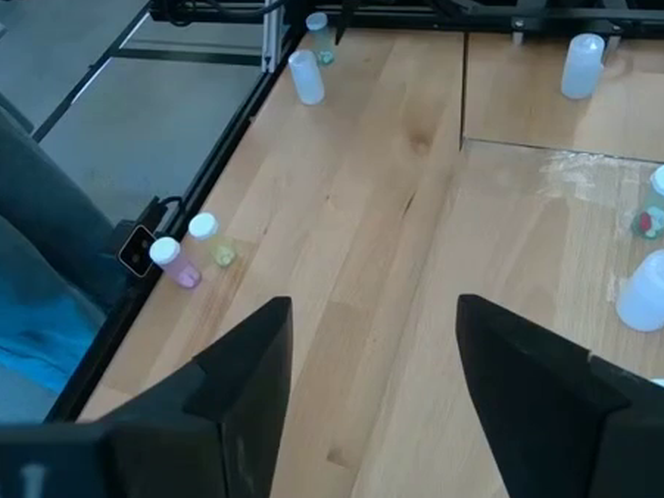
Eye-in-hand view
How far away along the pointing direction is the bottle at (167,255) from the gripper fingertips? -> 31.1 cm
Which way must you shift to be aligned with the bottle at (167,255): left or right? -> Left
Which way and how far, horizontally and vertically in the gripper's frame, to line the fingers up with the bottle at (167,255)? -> Left 17.0 cm / down 11.7 cm
